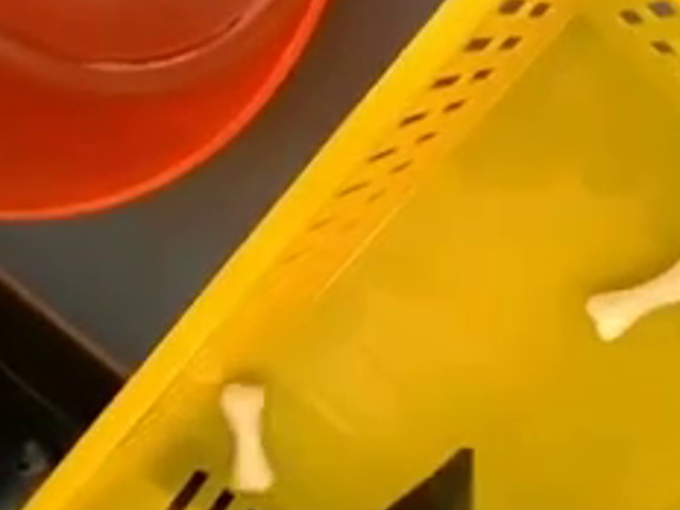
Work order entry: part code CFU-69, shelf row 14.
### So how far is the orange bowl at pixel 1,10 from the yellow slotted bin at pixel 441,332? Roughly is fine. Spell it out.
Ten centimetres

### what is distance of the yellow slotted bin at pixel 441,332 to the camera
Roughly is fine. Spell it out.
Nineteen centimetres

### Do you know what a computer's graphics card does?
A graphics card processes and renders the images shown on a computer's display.

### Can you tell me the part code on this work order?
The part code on the work order is CFU-69.

### What distance is the orange bowl at pixel 1,10 from the camera at? Roughly is fine. Spell it out.
Nineteen centimetres

### please estimate depth for pixel 227,470
Roughly is fine. Spell it out.
Twenty-one centimetres

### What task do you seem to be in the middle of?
I seem to be picking up or placing small pale bone-shaped pieces in a basket.

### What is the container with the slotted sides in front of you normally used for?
It is normally used for holding and carrying small items.

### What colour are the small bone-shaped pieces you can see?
Pale cream

